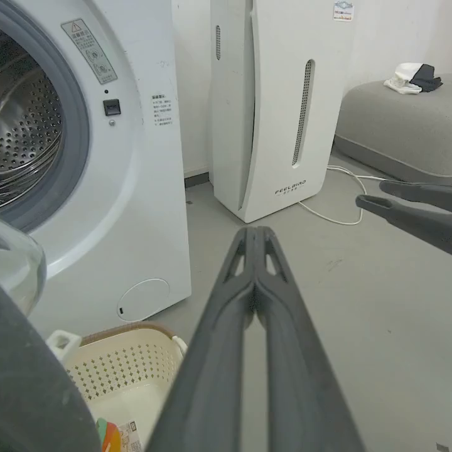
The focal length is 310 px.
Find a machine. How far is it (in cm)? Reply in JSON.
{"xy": [282, 52], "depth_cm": 74.2}
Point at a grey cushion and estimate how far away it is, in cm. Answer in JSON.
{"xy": [424, 135], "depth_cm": 125.8}
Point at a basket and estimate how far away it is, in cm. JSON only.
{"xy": [123, 365], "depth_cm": 55.2}
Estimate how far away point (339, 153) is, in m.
1.59
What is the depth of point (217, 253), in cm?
91.1
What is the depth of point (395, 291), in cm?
83.8
